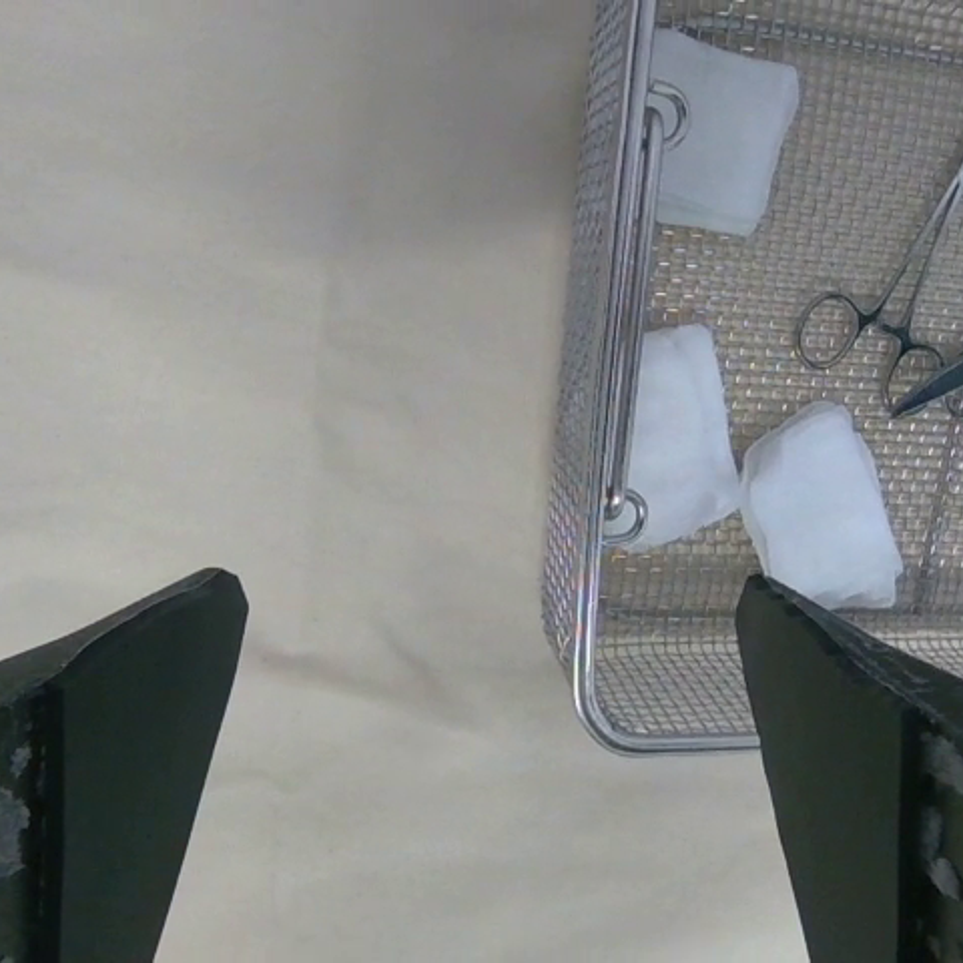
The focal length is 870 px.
After going 4 in forward, am I still short of the cloth at pixel column 739, row 89? Return a boolean.
true
If you want to line up with the cloth at pixel column 739, row 89, is it a left or a right move? Reply in plain English.
Pretty sure it's right.
